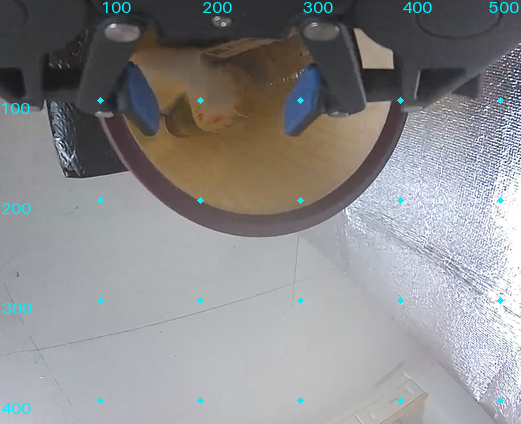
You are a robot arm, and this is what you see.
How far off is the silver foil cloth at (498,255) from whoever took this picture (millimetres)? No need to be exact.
It's 297 millimetres away.
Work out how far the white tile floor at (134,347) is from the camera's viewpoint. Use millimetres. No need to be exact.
It's 866 millimetres away.
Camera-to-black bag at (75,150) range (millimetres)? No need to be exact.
Maybe 396 millimetres.
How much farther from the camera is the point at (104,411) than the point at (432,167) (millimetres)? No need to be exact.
By about 568 millimetres.
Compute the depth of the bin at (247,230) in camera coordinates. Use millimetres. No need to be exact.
Looks like 202 millimetres.
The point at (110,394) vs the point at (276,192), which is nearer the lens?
Pretty sure it's the point at (276,192).
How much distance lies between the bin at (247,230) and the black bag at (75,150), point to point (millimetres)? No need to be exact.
roughly 317 millimetres
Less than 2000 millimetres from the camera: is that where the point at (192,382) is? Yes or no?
yes
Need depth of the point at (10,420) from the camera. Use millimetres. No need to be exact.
That's 761 millimetres.
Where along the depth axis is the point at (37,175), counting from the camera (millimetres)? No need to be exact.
Maybe 582 millimetres.
